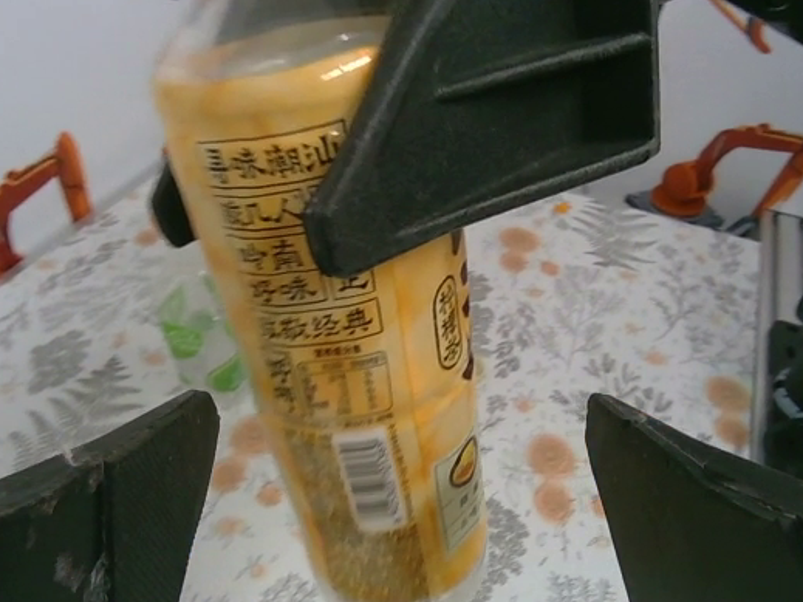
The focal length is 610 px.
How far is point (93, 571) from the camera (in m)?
0.089
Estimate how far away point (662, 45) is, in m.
0.668
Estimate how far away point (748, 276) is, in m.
0.645
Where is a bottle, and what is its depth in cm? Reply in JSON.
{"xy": [353, 342], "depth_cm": 12.9}
